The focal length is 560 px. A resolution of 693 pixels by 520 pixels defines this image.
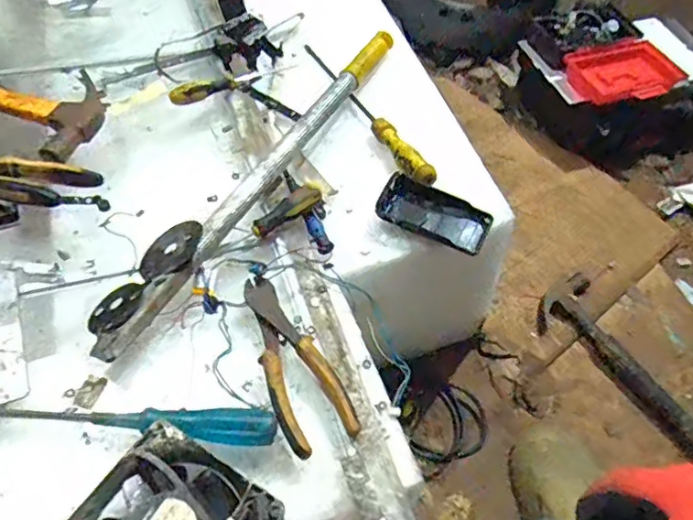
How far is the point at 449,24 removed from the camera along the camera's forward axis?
132.6cm

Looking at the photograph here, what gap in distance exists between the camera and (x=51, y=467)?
0.432 metres

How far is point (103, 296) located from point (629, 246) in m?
0.914

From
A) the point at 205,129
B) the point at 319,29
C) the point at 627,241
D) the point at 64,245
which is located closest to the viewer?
the point at 64,245

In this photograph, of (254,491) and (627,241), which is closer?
(254,491)

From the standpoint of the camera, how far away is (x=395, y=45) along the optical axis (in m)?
0.738

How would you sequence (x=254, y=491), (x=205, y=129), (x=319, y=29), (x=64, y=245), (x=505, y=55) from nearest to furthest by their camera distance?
(x=254, y=491) → (x=64, y=245) → (x=205, y=129) → (x=319, y=29) → (x=505, y=55)

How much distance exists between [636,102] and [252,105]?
75.8 centimetres

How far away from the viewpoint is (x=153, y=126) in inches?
26.89

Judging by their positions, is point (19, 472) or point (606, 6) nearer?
point (19, 472)

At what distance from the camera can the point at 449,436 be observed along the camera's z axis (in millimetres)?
775

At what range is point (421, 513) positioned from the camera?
698mm

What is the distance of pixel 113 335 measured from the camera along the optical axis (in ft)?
1.541

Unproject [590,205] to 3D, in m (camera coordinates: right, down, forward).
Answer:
(0.476, -0.107, 1.098)

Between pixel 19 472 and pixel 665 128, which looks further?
pixel 665 128

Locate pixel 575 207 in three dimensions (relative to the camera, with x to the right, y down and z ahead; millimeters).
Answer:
(444, -102, 1089)

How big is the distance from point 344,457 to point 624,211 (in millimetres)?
886

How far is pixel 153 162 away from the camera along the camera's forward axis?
25.90 inches

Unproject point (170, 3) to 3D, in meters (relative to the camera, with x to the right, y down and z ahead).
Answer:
(-0.251, -0.367, 0.802)

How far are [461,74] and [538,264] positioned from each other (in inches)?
21.74

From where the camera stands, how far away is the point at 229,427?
43.8 cm

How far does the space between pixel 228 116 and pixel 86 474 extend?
430 mm

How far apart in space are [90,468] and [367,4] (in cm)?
67.7
